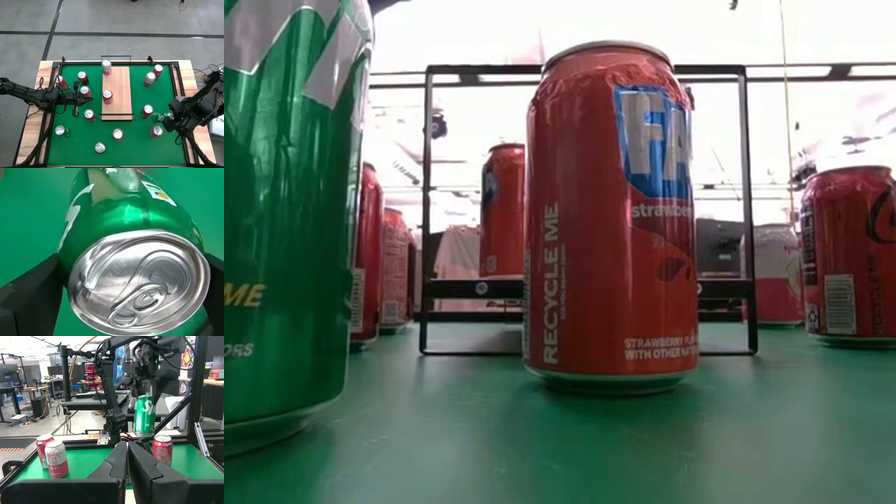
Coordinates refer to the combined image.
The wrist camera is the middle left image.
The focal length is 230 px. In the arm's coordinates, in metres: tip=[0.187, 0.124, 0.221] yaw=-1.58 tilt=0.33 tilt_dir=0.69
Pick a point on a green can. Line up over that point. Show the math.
Green can: pixel (129, 222)
Spot straight below the gripper: (135, 266)
Offset right in the picture ~ 0.000 m
Offset up in the picture ~ 0.023 m
Picture right, in the arm's axes = (cos(yaw), sin(yaw)) = (cos(-1.58), sin(-1.58)) = (-0.009, -1.000)
Picture up, in the arm's axes = (-sin(yaw), cos(yaw)) = (1.000, -0.009)
Move = offset right * picture right + offset up * picture up = 0.000 * (-0.009, -1.000) + 0.023 * (1.000, -0.009) = (0.023, 0.000) m
Goal = tip + move = (0.187, 0.124) + (0.023, 0.000) = (0.210, 0.124) m
Length of the move = sqrt(0.023**2 + 0.000**2) = 0.023 m
Already lined up (within 0.02 m)? 0.023 >= 0.02, so no
